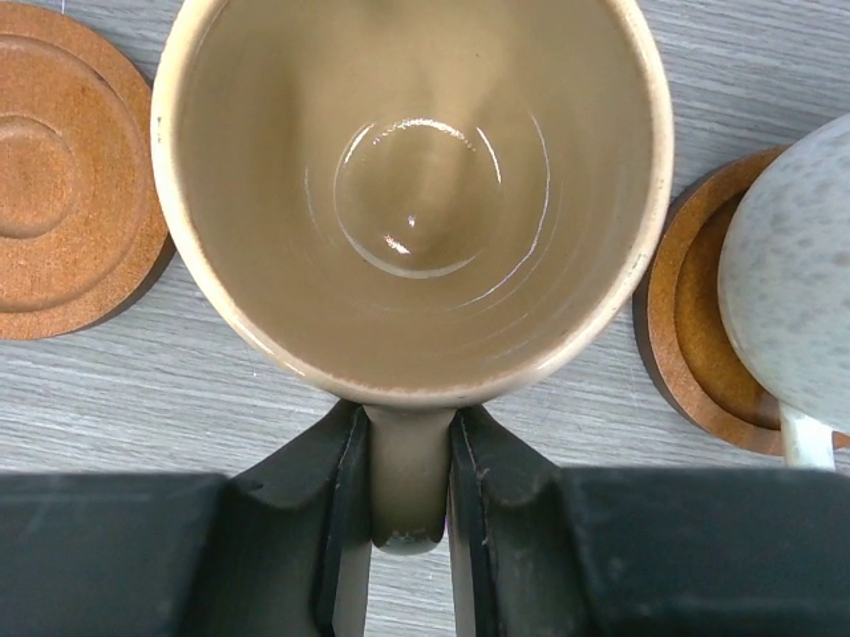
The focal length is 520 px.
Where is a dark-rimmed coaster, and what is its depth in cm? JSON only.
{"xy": [695, 368], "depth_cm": 18.3}
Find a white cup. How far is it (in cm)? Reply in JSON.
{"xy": [784, 279], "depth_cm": 13.1}
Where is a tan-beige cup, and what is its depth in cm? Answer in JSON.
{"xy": [415, 191], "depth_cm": 14.4}
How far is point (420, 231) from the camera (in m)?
0.146
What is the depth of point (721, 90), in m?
0.185
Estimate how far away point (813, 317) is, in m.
0.124
